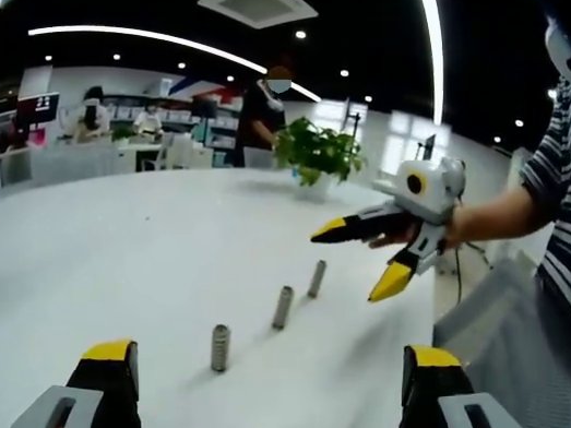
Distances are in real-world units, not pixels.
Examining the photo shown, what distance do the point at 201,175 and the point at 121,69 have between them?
450.7cm

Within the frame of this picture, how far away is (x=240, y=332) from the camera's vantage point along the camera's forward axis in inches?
8.91

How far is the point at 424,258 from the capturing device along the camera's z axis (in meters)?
0.216

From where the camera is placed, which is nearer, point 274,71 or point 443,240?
point 443,240

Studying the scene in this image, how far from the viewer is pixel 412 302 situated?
1.114 ft

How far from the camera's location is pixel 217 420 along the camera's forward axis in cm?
12.1

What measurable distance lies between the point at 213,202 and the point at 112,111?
4.518m

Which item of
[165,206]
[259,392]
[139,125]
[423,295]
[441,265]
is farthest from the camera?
[139,125]

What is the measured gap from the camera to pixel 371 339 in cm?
24.7

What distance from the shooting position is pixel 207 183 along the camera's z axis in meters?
0.892

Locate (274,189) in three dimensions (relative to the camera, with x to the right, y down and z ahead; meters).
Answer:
(-0.047, -0.107, 1.002)

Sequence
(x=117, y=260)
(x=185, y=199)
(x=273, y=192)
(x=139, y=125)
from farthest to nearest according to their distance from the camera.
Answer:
(x=139, y=125) → (x=273, y=192) → (x=185, y=199) → (x=117, y=260)

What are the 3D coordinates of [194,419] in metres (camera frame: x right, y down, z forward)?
(-0.070, 0.158, 0.115)

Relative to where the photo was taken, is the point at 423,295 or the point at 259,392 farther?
the point at 423,295

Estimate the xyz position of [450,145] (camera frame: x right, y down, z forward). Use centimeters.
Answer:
(331.3, -147.2, 367.0)

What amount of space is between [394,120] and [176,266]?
16.649 feet

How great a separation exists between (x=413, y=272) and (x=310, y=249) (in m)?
0.279

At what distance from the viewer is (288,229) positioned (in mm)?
564

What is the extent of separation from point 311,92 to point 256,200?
203.12 inches

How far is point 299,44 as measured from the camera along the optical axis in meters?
3.499

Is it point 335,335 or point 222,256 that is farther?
point 222,256

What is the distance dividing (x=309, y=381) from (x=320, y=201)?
806 millimetres

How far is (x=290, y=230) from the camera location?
554 millimetres
